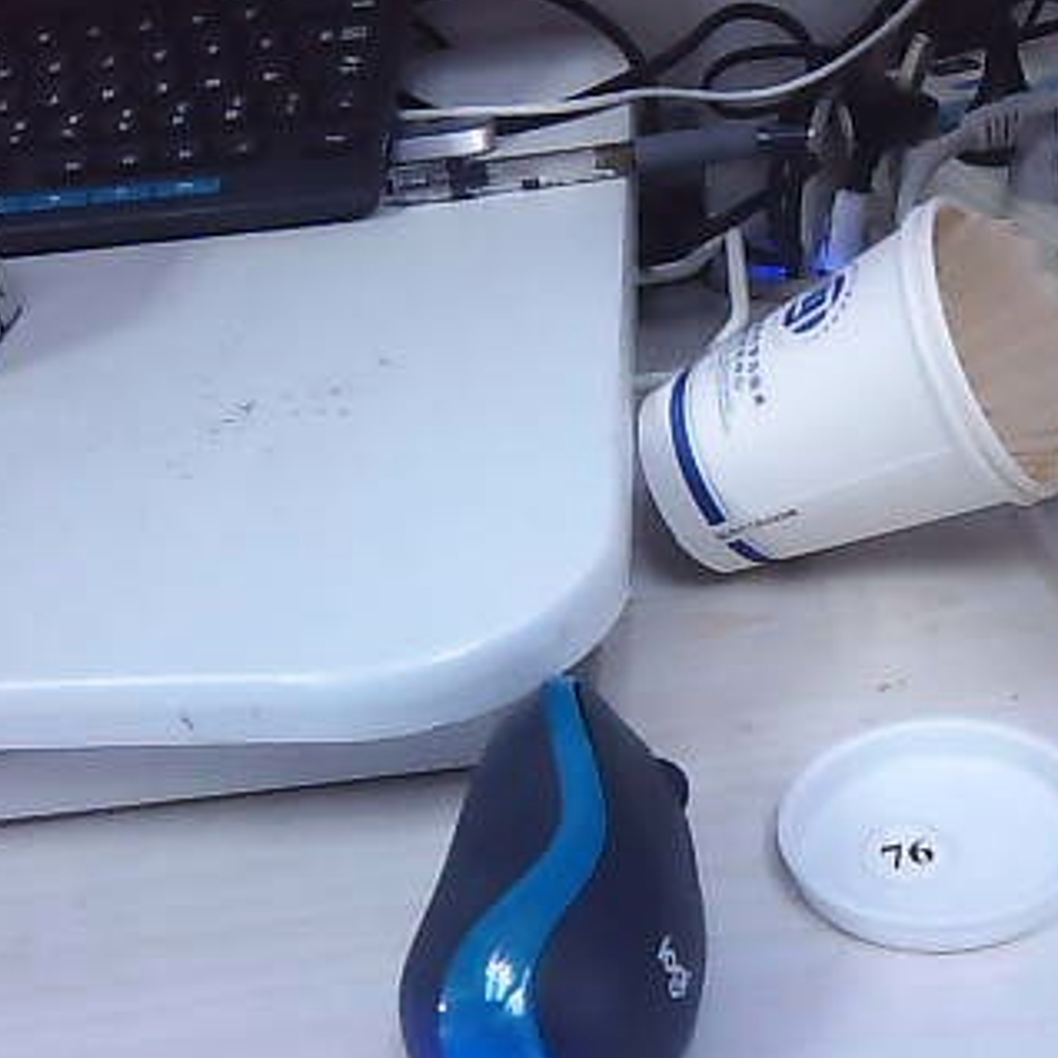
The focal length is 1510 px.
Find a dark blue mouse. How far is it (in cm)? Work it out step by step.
Pixel: (550, 986)
Edges: (438, 891), (699, 982)
Apparent size = sqrt((699 - 438)^2 + (982 - 891)^2) = 276 px
Real size ≈ 4.7 cm
Depth = focal length * real size / apparent size = 1510 * 4.7 / 276 = 25.7 cm
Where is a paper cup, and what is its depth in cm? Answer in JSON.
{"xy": [833, 427], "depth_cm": 35.6}
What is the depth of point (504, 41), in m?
0.640
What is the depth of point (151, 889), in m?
0.339
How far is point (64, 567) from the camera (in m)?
0.339
